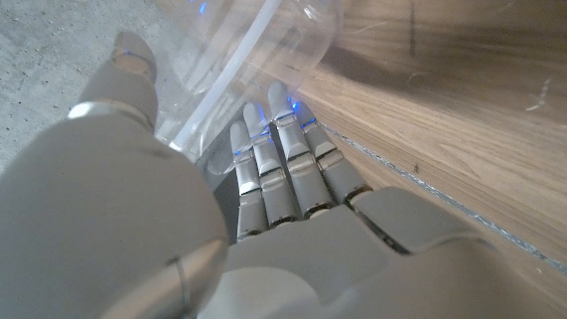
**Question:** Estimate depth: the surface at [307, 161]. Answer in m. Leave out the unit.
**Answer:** 0.117

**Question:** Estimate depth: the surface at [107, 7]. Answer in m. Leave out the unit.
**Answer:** 0.588

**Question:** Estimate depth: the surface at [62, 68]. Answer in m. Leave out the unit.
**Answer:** 0.584

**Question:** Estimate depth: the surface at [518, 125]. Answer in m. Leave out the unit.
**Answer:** 0.117

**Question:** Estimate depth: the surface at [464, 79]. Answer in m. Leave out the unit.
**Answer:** 0.120

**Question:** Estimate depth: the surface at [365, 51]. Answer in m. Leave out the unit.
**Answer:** 0.158

